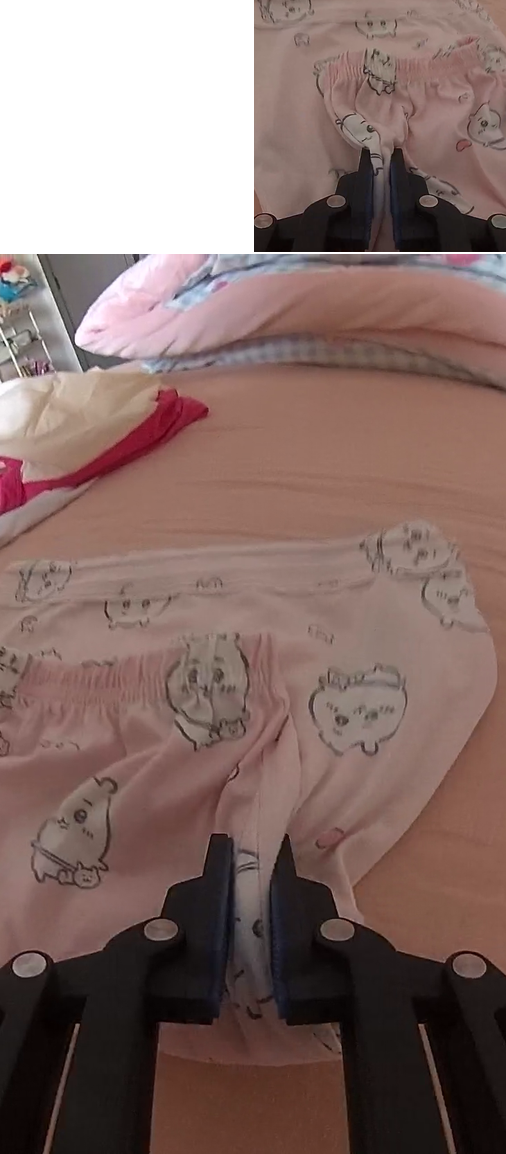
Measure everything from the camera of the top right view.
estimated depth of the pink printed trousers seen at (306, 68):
147 mm.
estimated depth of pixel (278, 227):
70 mm.
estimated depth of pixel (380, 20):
193 mm.
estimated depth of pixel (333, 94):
139 mm.
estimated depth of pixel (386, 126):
139 mm.
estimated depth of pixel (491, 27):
248 mm.
